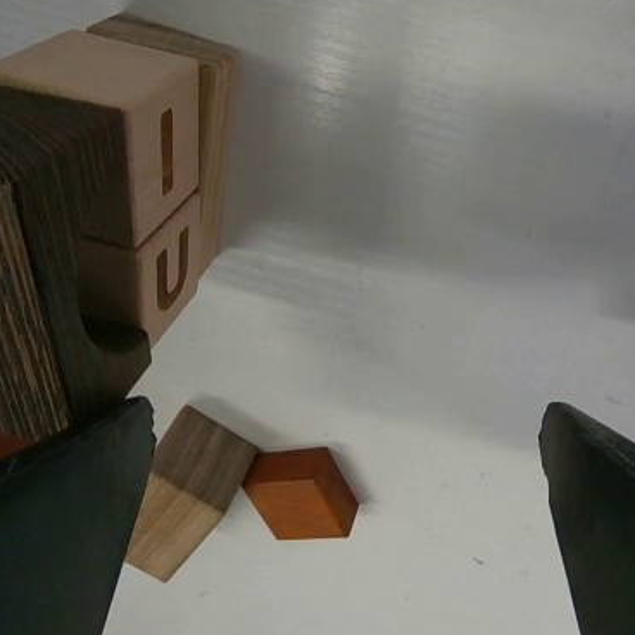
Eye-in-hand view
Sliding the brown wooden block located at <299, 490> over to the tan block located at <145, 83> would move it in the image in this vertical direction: up.
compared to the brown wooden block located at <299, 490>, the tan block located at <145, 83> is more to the left in this shot.
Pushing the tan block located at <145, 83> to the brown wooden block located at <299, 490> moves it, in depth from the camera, farther
